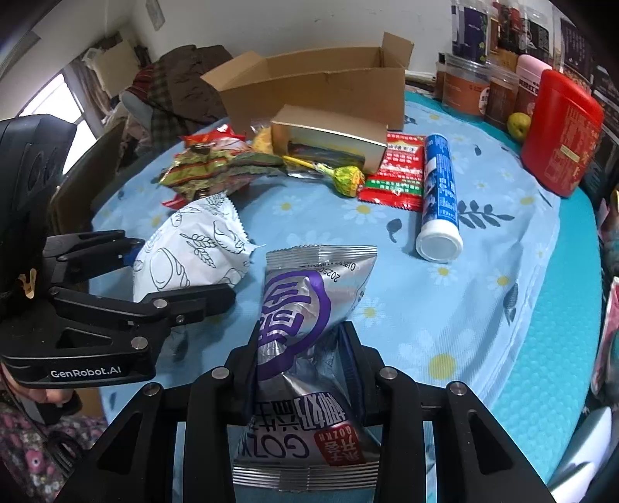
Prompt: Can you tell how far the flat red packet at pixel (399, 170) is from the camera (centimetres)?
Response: 19.7 centimeters

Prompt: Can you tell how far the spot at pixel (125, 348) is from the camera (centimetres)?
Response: 6.5 centimeters

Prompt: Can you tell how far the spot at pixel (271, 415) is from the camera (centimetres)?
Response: 6.9 centimeters

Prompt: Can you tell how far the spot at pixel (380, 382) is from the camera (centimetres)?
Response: 7.0 centimeters

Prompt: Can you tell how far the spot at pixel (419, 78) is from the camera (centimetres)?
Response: 36.2 centimeters

